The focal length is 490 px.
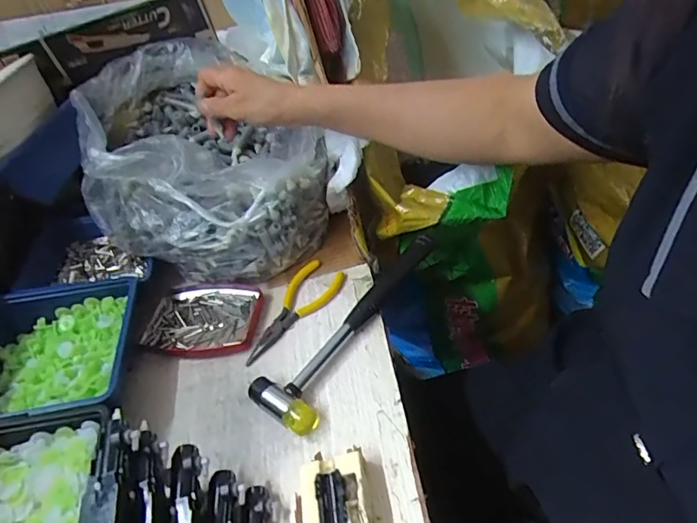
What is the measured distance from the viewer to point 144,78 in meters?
0.606

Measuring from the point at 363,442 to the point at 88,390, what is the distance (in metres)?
0.245

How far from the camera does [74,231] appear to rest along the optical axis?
57.1 cm

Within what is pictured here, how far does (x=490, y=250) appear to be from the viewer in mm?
615

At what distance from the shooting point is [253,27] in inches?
21.97

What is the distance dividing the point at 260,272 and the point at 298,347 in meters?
0.095

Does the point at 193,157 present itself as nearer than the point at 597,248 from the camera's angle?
Yes

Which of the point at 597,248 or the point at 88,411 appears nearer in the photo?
the point at 88,411

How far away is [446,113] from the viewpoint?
429mm

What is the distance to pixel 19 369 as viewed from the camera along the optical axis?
0.467m

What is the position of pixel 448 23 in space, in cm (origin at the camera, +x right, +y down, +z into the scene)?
(14.4, -34.3, 70.7)

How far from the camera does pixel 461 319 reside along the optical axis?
0.705 metres

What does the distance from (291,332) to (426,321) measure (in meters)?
0.317

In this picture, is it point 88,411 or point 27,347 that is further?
point 27,347

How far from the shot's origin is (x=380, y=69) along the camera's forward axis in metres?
0.579

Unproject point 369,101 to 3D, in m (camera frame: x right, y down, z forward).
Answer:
(0.019, -0.144, 0.441)

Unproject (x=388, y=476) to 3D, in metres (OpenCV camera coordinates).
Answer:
(0.029, 0.159, 0.362)

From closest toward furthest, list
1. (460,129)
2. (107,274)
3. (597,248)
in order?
(460,129) < (107,274) < (597,248)

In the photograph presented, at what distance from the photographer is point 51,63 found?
0.621 metres

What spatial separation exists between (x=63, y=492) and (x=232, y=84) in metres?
0.365

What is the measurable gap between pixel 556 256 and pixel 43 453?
0.736 meters

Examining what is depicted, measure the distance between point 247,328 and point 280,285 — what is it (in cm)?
6.2

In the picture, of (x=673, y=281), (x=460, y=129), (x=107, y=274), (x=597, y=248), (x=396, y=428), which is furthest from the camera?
(x=597, y=248)
